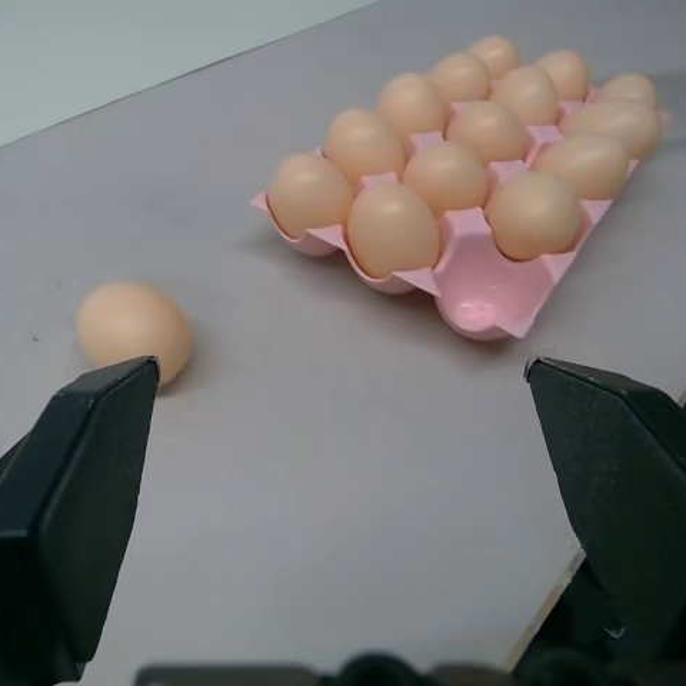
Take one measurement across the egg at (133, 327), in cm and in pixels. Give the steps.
Real size ≈ 4.2 cm
Endpoints: (77, 312), (191, 344)
Size in the image = sqrt((191 - 77)^2 + (344 - 312)^2) = 118 px
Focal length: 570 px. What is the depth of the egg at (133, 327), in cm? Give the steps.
Distance = focal length * real size / size in the image = 570 * 4.2 / 118 = 20.3 cm
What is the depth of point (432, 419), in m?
0.205
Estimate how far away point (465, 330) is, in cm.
22.0
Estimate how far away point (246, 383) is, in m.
0.217
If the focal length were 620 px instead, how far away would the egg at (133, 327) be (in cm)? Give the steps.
Distance = focal length * real size / size in the image = 620 * 4.2 / 118 = 22.1 cm
